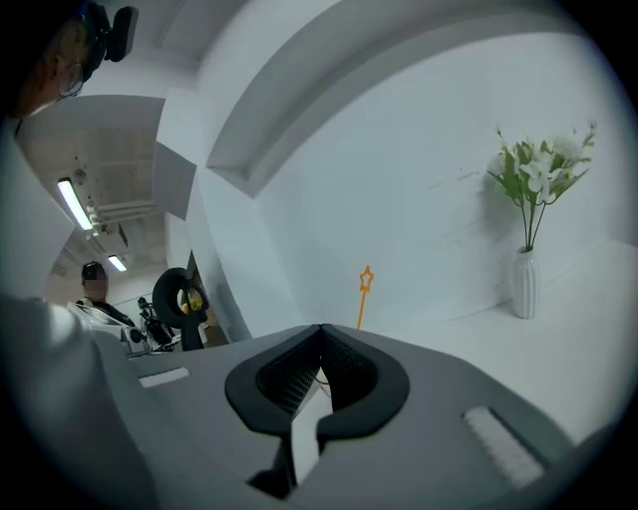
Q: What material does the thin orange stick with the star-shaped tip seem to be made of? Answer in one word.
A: Plastic
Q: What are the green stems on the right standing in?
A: A white ribbed vase
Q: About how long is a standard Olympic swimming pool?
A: A standard Olympic swimming pool is 50 metres long.
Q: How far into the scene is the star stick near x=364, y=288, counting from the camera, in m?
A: 0.358 meters.
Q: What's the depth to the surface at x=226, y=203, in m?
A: 0.469 meters.
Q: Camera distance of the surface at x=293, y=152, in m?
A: 0.388 meters.
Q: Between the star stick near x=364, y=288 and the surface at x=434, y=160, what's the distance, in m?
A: 0.316 meters.
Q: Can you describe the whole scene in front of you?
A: You are looking through a wide, round lens past your black gripper jaws at a plain white wall and a white surface. A vase of white flowers stands on the right, and an orange stick with a star-shaped tip rises beyond the gripper. On the left, people are partly in view, with a room lit by ceiling lights behind them.
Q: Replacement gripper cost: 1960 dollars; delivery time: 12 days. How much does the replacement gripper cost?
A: 1960 dollars
